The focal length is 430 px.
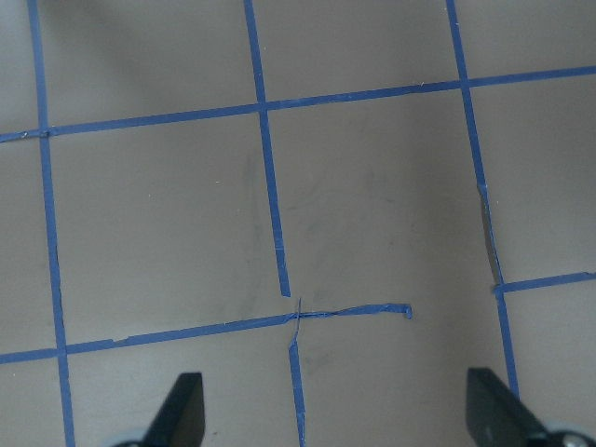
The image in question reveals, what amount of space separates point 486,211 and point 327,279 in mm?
195

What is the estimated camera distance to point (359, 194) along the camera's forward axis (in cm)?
48.1

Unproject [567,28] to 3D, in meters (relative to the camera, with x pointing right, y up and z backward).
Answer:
(0.316, 0.232, -0.505)

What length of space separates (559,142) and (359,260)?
269 millimetres

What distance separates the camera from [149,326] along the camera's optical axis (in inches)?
18.18

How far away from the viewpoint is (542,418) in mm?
475

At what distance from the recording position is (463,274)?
0.481 metres

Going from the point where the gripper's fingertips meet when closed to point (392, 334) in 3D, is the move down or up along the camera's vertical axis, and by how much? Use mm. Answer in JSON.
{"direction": "down", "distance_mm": 62}

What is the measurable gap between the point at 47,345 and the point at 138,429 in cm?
13.1

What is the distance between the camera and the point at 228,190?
18.70 inches

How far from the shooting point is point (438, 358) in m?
0.474

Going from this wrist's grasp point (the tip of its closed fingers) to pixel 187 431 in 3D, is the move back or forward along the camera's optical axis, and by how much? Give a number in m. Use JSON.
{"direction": "back", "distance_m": 0.035}

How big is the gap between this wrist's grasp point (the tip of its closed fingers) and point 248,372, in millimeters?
327

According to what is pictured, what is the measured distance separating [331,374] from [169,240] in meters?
0.227

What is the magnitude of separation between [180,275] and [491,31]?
45.0cm

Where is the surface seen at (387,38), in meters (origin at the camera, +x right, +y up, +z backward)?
(0.101, 0.213, -0.494)

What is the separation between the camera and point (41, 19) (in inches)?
18.79

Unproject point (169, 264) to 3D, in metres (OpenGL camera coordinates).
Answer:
(-0.141, -0.043, -0.467)

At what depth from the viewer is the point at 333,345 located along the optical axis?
470 mm

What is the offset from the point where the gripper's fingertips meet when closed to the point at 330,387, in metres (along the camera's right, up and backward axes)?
(0.021, -0.118, -0.306)

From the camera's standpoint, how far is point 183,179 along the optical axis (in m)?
0.474

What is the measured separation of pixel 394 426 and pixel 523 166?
1.064 ft

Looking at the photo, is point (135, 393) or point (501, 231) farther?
point (501, 231)
